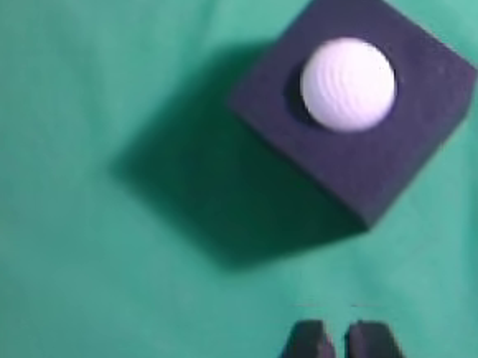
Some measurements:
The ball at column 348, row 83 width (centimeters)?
About 4.1 cm.
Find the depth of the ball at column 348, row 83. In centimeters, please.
About 34.3 cm.
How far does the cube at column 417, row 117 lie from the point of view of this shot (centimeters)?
About 35.2 cm.
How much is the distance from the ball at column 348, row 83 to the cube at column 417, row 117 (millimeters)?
About 35 mm.
